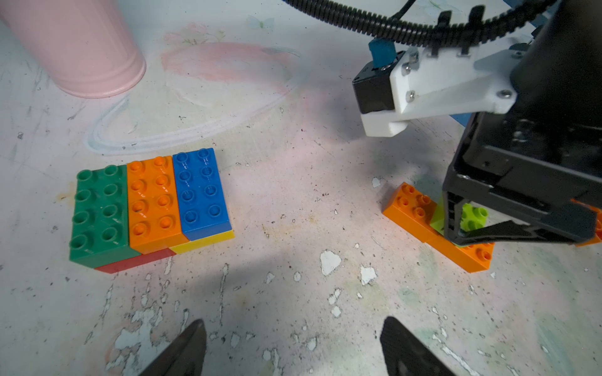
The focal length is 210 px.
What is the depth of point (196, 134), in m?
0.224
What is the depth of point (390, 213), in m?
0.202
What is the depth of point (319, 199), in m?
0.210
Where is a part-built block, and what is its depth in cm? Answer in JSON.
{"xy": [145, 259], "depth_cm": 16.0}
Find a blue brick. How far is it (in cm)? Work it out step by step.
Position in the image: (201, 201)
Edge pixels: (189, 152), (208, 236)
Size in the image = √((208 − 189)² + (236 − 152)²) = 86 px
Real size ≈ 6.6 cm
Distance = focal length × real size ÷ size in the image = 210 × 6.6 ÷ 86 = 16.1 cm
